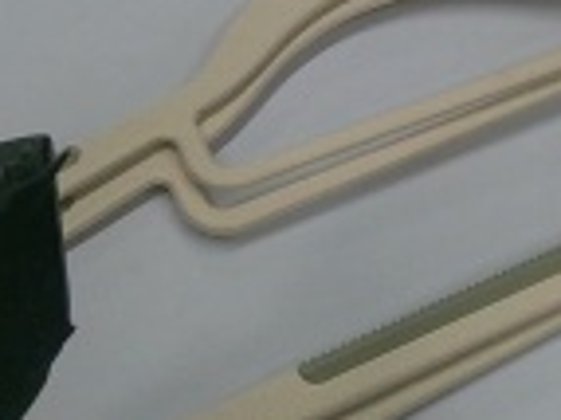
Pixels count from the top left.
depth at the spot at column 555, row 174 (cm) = 22.1
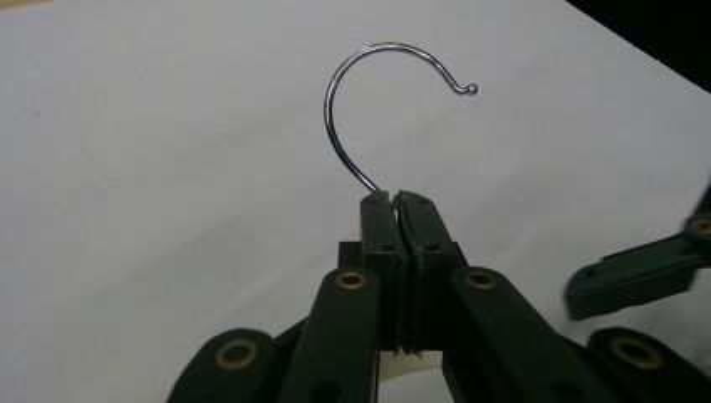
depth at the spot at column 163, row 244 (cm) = 16.9
